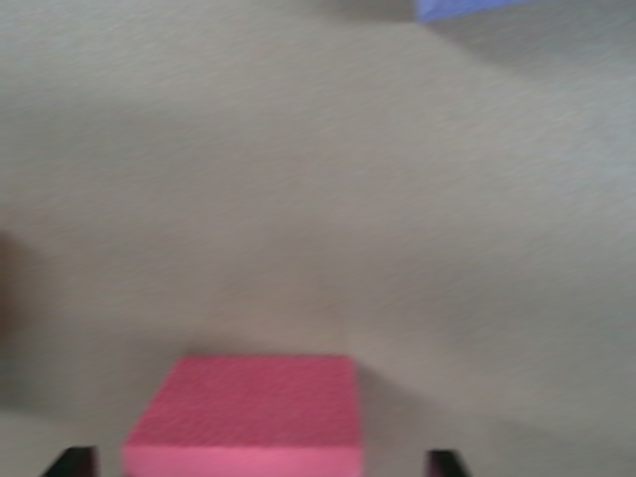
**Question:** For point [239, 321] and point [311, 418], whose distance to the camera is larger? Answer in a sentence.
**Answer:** I'd go with point [239, 321].

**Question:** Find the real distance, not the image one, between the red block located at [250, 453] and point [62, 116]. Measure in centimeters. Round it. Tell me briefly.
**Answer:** Somewhere around 12 centimetres.

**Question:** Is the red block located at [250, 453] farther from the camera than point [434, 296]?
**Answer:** nope

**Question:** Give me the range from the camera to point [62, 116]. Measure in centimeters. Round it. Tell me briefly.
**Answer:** Looks like 18 centimetres.

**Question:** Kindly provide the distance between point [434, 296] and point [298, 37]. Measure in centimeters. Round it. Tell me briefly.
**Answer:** About 9 centimetres, straight-line.

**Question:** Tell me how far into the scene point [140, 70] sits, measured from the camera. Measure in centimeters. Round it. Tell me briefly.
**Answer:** Depth: 17 centimetres.

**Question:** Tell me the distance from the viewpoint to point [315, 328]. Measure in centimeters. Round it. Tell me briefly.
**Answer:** Somewhere near 19 centimetres.

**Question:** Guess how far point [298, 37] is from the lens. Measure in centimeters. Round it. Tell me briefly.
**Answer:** Depth: 17 centimetres.

